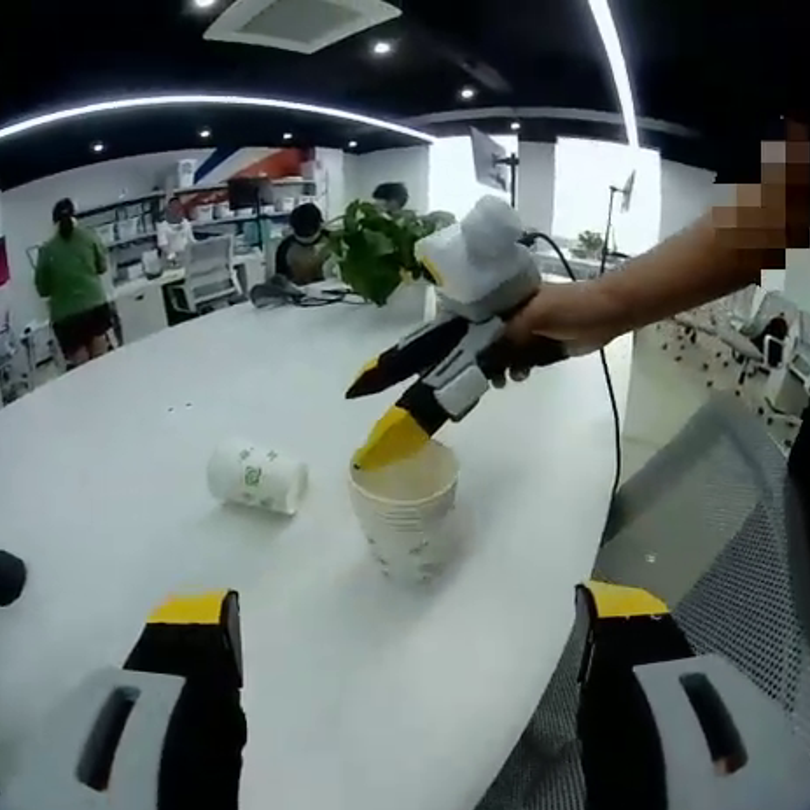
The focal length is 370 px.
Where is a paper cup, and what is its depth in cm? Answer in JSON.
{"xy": [401, 499], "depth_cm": 24.4}
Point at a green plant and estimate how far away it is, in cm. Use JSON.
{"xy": [373, 240], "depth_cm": 74.9}
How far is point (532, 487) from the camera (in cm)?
38.7
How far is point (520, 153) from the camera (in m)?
4.57
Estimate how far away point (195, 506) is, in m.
0.35
